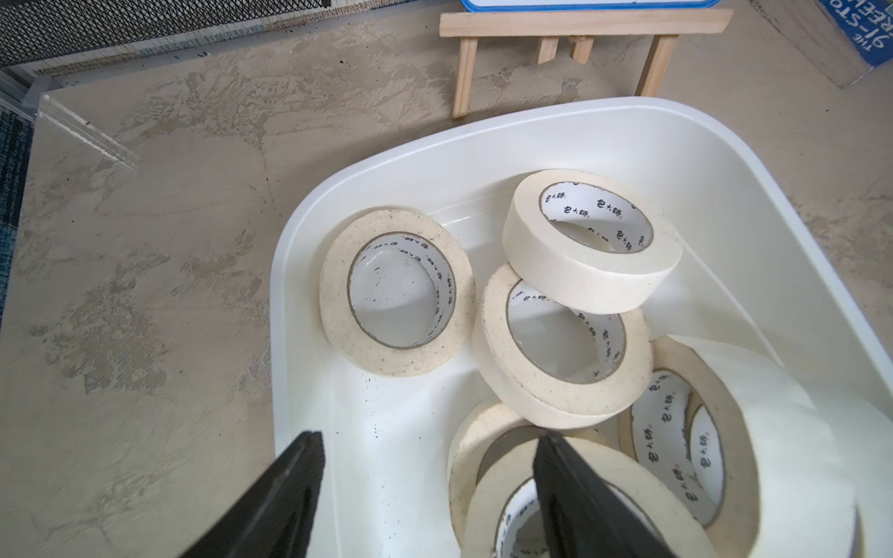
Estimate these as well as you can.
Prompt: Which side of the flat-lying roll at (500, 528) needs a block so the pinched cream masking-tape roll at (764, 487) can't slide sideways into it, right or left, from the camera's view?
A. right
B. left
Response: A

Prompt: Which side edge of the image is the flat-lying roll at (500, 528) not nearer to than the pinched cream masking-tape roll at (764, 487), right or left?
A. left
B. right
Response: B

